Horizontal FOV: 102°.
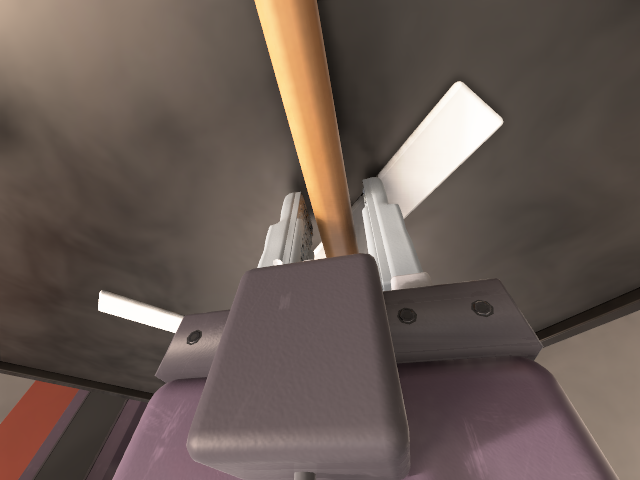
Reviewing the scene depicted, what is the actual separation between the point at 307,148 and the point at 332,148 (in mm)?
11

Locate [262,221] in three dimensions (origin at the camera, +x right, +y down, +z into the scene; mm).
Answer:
(-38, -12, 172)

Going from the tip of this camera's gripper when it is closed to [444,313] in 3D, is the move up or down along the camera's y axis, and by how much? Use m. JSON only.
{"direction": "down", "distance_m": 0.039}

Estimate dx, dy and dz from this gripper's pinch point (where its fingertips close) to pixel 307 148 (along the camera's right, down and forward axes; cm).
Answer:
(-1.5, -1.8, -4.6)

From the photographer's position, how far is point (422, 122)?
0.126 meters

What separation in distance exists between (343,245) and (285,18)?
0.099m

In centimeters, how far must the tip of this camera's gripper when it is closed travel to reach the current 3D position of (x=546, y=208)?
13.0

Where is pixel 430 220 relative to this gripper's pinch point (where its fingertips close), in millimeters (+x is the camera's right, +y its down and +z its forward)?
(62, 8, 11)

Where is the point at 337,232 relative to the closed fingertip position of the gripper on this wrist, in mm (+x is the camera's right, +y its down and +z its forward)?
(0, 17, -18)

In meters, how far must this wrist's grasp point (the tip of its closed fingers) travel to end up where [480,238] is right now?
0.103

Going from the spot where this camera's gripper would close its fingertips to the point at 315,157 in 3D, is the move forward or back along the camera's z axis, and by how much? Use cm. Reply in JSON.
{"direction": "back", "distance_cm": 4.4}

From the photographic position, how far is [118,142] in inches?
5.53

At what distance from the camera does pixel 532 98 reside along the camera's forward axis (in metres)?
0.121

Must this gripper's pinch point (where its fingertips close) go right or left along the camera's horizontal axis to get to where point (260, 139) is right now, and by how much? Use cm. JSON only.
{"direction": "left", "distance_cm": 4.1}

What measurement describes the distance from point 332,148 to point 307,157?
0.011m

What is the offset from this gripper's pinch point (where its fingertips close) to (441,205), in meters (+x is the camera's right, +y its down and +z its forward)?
(0.066, 0.000, 0.003)

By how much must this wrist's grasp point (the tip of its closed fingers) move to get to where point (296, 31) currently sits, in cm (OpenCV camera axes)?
(-1.7, -4.8, -7.1)

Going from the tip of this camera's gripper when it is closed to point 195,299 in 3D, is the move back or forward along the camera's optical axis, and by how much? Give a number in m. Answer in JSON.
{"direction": "forward", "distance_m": 0.075}

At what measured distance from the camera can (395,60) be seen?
0.113 metres

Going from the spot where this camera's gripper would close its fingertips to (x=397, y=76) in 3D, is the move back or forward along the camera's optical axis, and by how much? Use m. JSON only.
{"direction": "back", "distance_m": 0.040}
